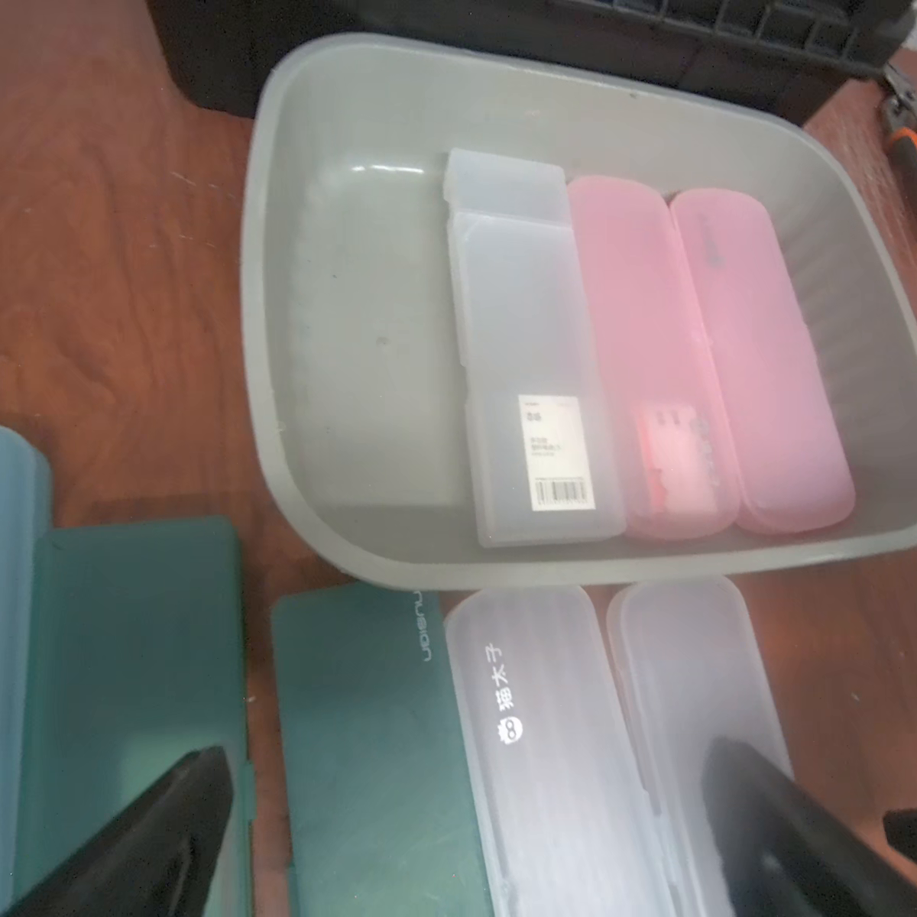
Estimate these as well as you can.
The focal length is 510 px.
Input: Is the storage box seen at (358, 393) within 20 mm of the gripper's line of approach? Answer yes or no.
Output: No
Input: What left-right and up-down translation of the end effector aligns it with the dark green case seen at (383, 823), leaving depth alone? I need it in mm. A rough figure will do.
Output: left by 33; down by 107
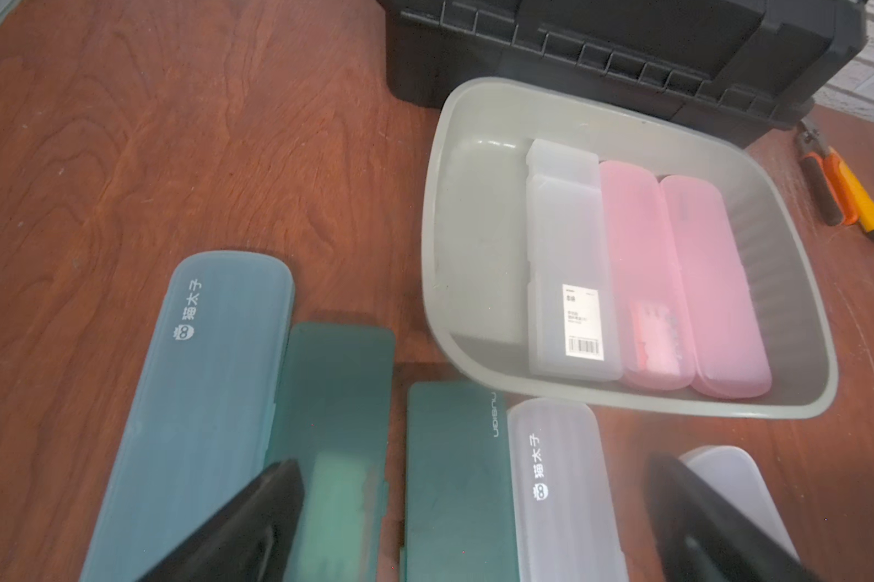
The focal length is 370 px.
Input: What left-right and up-down translation of the end effector aligns it with the dark green case seen at (460, 539), leaving depth alone? I need it in mm. A rough figure will do.
Output: left by 10; down by 151
